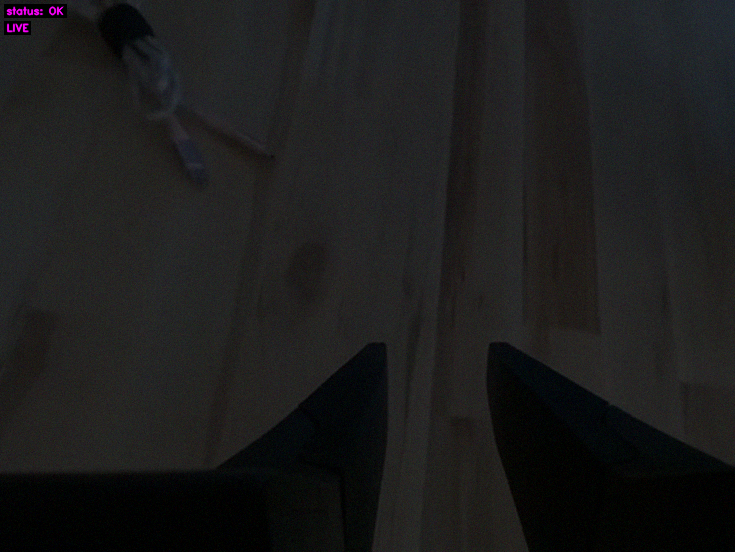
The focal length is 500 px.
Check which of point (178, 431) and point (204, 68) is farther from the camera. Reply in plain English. Comparing point (204, 68) and point (178, 431), the more distant object is point (204, 68).
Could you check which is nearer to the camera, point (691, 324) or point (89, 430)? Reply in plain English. For point (691, 324) versus point (89, 430), closer to the camera is point (89, 430).
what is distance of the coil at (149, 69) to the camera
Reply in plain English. The z-distance from the camera to the coil at (149, 69) is 9.7 in.
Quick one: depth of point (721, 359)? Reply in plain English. The distance between the lens and point (721, 359) is 10.0 in.
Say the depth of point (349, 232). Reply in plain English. The picture puts point (349, 232) at a depth of 9.8 in.
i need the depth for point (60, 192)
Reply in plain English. The z-distance from the camera to point (60, 192) is 9.2 in.
